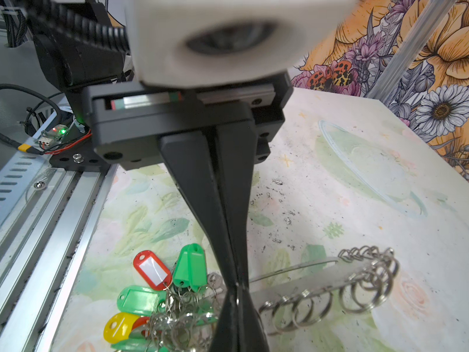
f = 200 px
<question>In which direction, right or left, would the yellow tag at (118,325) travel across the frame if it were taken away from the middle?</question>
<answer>left</answer>
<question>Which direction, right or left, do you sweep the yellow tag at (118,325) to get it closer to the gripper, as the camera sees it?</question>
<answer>right</answer>
